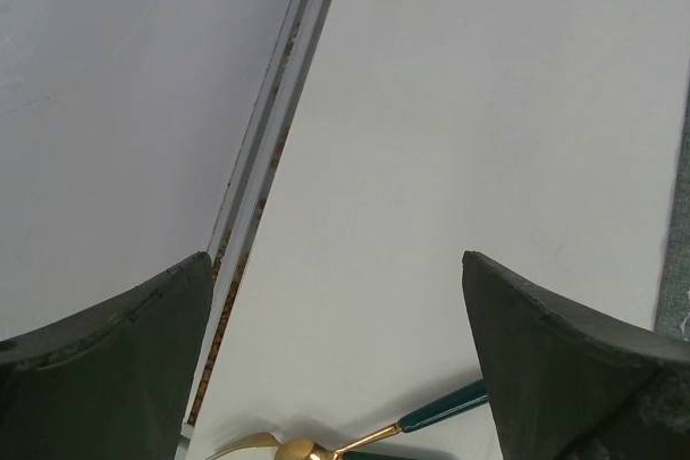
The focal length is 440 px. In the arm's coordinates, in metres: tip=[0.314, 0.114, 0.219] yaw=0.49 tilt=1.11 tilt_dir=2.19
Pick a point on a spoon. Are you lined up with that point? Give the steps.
Spoon: at (300, 459)
Where the gripper would land, going straight down: (404, 287)
Error right in the image ≈ -0.081 m
Error up in the image ≈ -0.126 m
Image right, in the arm's axes = (cos(yaw), sin(yaw)) = (cos(0.49), sin(0.49)) = (0.882, 0.471)
Image up, in the arm's axes = (-sin(yaw), cos(yaw)) = (-0.471, 0.882)
Move = error right * image right + error up * image up = -0.081 * (0.882, 0.471) + (-0.126) * (-0.471, 0.882) = (-0.012, -0.149) m
New position = tip + move = (0.314, 0.114) + (-0.012, -0.149) = (0.302, -0.035) m
Distance to move = sqrt((-0.012)^2 + (-0.149)^2) = 0.149 m
Lined up (within 0.02 m)? 0.149 >= 0.02, so no
